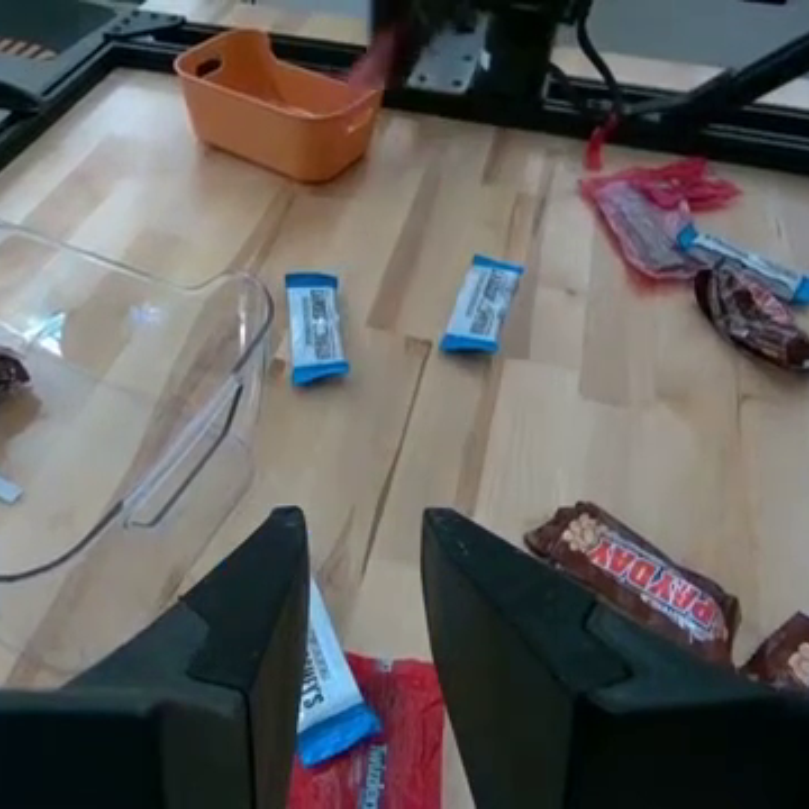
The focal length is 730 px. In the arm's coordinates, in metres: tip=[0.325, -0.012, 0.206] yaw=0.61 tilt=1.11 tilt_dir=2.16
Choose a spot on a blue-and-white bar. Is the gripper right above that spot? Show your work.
Blue-and-white bar: at (331, 691)
Spot straight below the gripper: below the picture
Offset right in the picture ~ 0.009 m
Offset up in the picture ~ 0.056 m
Picture right, in the arm's axes = (cos(yaw), sin(yaw)) = (cos(0.61), sin(0.61)) = (0.820, 0.573)
Picture up, in the arm's axes = (-sin(yaw), cos(yaw)) = (-0.573, 0.820)
Move = offset right * picture right + offset up * picture up = 0.009 * (0.820, 0.573) + 0.056 * (-0.573, 0.820) = (-0.025, 0.051) m
Goal = tip + move = (0.325, -0.012) + (-0.025, 0.051) = (0.300, 0.039) m
Length of the move = sqrt((-0.025)**2 + 0.051**2) = 0.057 m
Lined up (within 0.02 m)? 0.057 >= 0.02, so no
